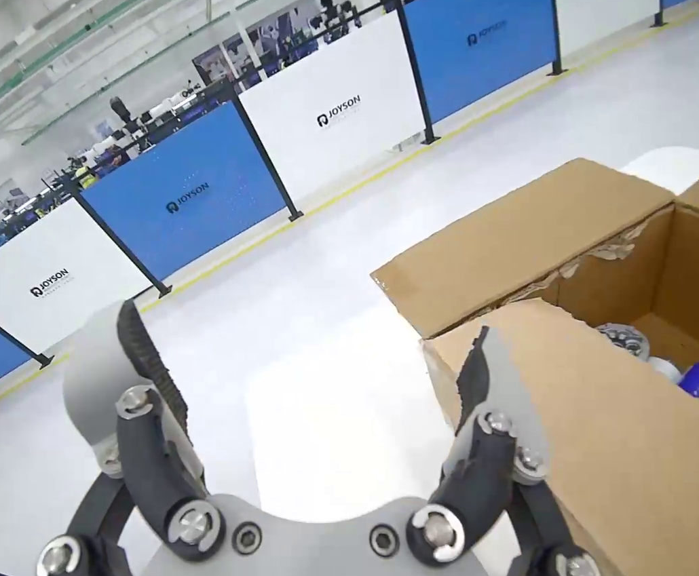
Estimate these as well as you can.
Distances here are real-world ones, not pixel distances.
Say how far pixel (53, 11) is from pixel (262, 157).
It comes to 5.61m.
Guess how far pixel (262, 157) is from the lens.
I'd say 2.60m.
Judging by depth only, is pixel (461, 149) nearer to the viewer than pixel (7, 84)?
yes
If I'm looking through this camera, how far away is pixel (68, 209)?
Maybe 2.20m.
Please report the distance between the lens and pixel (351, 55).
It's roughly 2.50m from the lens.
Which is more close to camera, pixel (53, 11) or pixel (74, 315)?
Going with pixel (74, 315).
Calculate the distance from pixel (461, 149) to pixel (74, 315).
Best guess: 3.53m.
